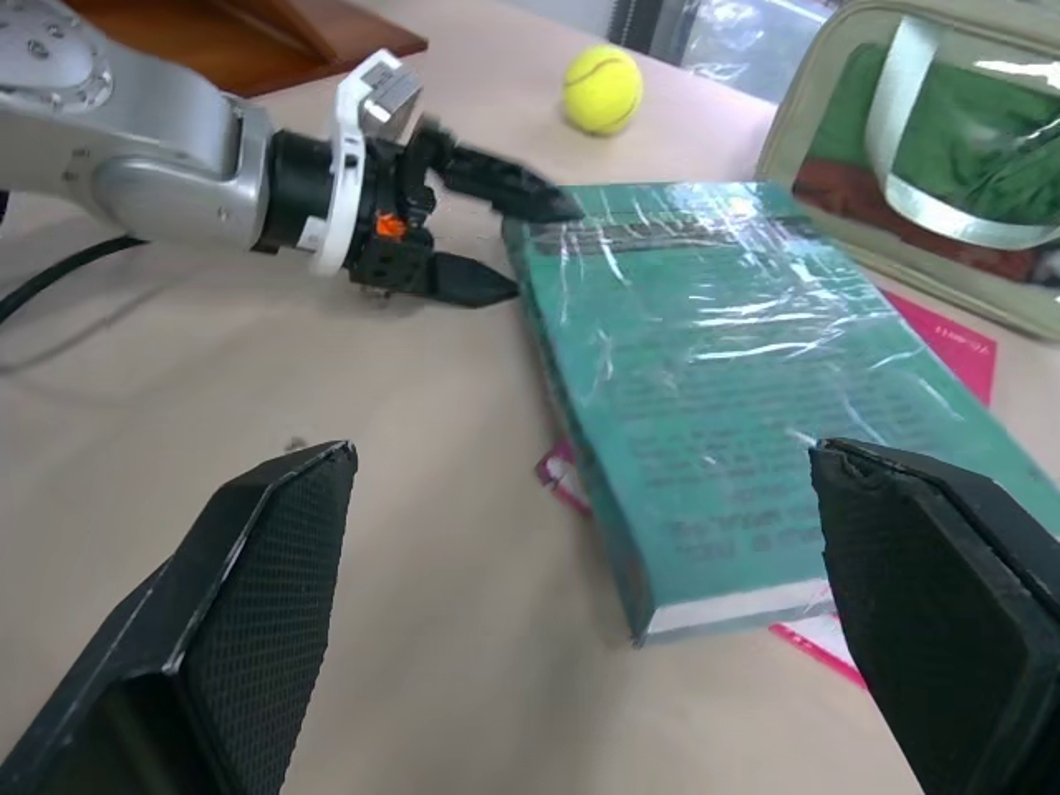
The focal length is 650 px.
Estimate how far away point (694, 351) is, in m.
0.277
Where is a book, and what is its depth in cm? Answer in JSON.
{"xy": [716, 340], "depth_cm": 28.4}
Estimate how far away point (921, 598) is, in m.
0.072
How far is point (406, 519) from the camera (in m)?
0.251
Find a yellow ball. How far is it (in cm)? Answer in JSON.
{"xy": [602, 83], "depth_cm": 47.2}
